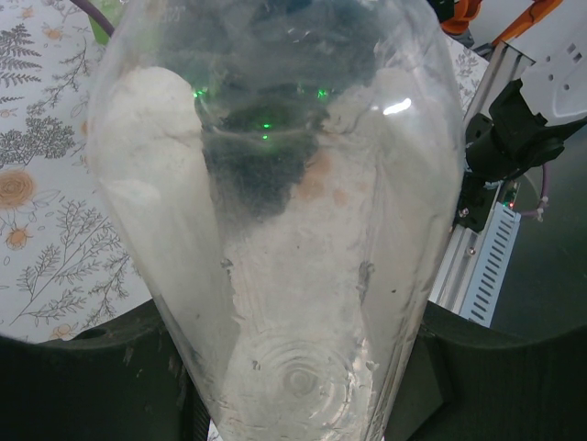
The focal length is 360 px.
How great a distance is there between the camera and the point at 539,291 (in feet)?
1.502

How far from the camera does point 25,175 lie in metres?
0.362

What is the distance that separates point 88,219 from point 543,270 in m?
0.556

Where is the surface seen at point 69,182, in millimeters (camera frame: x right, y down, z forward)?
(-229, -40, 370)

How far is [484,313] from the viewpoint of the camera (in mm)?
425

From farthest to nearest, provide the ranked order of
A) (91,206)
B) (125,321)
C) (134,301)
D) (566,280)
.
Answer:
(566,280) → (91,206) → (134,301) → (125,321)

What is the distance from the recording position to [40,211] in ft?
1.155

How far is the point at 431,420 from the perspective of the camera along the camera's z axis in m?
0.072

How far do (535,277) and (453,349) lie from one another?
49.9 centimetres

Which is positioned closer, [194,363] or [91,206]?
[194,363]

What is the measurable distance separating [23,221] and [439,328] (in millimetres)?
396

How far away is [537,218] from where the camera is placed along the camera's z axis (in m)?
0.506

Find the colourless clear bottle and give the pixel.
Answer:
(276,184)

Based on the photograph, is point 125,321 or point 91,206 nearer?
point 125,321

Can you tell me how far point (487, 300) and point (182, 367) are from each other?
0.441 meters

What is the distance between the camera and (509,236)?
1.573 ft

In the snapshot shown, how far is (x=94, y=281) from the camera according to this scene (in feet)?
1.113

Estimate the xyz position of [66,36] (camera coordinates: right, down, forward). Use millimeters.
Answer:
(-276, -228, 439)
